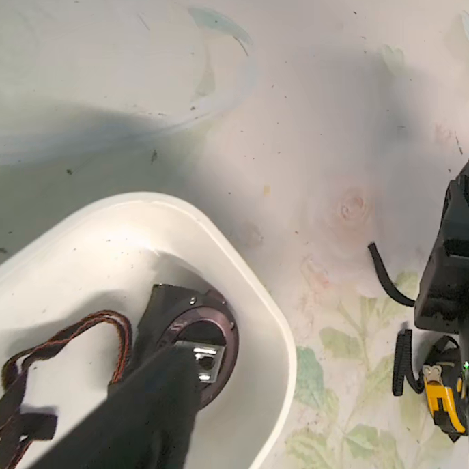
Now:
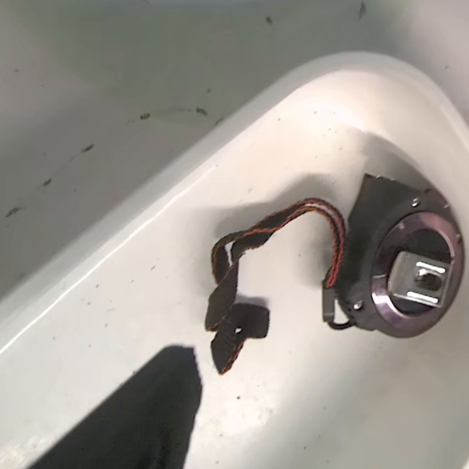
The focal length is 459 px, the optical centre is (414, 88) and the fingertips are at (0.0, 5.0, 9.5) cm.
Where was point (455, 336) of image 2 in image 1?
[227, 406]
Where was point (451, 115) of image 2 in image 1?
[209, 228]
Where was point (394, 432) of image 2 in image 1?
out of view
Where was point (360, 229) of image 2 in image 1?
[145, 330]
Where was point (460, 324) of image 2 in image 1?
[232, 396]
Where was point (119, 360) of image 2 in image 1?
out of view
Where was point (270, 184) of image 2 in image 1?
[64, 304]
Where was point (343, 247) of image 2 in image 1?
[129, 348]
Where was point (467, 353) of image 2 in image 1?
[236, 419]
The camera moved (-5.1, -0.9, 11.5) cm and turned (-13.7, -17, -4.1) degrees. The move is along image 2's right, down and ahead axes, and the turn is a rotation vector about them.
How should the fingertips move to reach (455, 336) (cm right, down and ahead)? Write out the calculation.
Match in image 1: (227, 406)
Lens distortion: small, but non-square pixels can throw off triangulation
Estimated depth ~ 23.4 cm
Right of the camera ~ 2.1 cm
Down from the camera ~ 11.8 cm
Offset = (right, down, depth) - fingertips = (2.1, 11.8, 23.4) - (0.0, 5.0, 9.5) = (2.1, 6.8, 13.9) cm
Is that point where the fingertips would close? no
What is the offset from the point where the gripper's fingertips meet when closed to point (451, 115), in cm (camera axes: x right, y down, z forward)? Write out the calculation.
Match in image 1: (209, 228)
Lens distortion: small
With the camera's turn undone = (209, 228) rotated by (13.7, 17, 4.1) degrees = (357, 99)
Shift in x = 357 - 451 = -94 px
Pixels from centre = 357 - 414 = -57 px
Depth = (focal length * move right - pixels from centre * move ahead) / shift = (459 * (-5.1) - (-57) * 11.5) / (-94) = (-2340.9 - (-655.5)) / (-94) = -1685.4 / (-94) = 17.9 cm
Right of the camera = (x - centre x) * depth / focal length = (451 - 414) * 17.9 / 459 = 1.4 cm
Down from the camera = (y - centre y) * depth / focal length = (115 - 88) * 17.9 / 459 = 1.1 cm
Offset = (right, down, depth) - fingertips = (1.4, 1.1, 17.9) - (0.0, 5.0, 9.5) = (1.4, -3.9, 8.4) cm
Is that point where the fingertips would close? no
